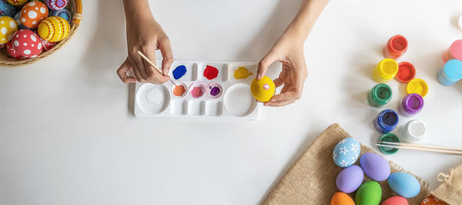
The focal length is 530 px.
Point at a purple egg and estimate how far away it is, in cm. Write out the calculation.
Position in the image: (375, 166)
Edges: (361, 156), (387, 177)
Size in the image = √((387 - 361)² + (177 - 156)²) = 33 px
Actual size ≈ 5.8 cm
Depth = focal length × actual size / size in the image = 530 × 5.8 / 33 = 93.2 cm
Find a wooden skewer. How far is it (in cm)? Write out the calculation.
Position in the image: (152, 64)
Edges: (138, 51), (175, 85)
Size in the image = √((175 - 138)² + (85 - 51)²) = 50 px
Actual size ≈ 8.3 cm
Depth = focal length × actual size / size in the image = 530 × 8.3 / 50 = 88.0 cm
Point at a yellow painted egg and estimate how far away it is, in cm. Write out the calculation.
Position in the image: (54, 29)
Edges: (38, 31), (69, 28)
Size in the image = √((69 - 38)² + (31 - 28)²) = 31 px
Actual size ≈ 5.4 cm
Depth = focal length × actual size / size in the image = 530 × 5.4 / 31 = 92.3 cm
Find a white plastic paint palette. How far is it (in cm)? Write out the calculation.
Position in the image: (206, 103)
Edges: (135, 98), (249, 90)
Size in the image = √((249 - 135)² + (98 - 90)²) = 114 px
Actual size ≈ 20.7 cm
Depth = focal length × actual size / size in the image = 530 × 20.7 / 114 = 96.2 cm
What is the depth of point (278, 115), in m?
0.960
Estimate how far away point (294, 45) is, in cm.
91.3
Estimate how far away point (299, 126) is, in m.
0.957
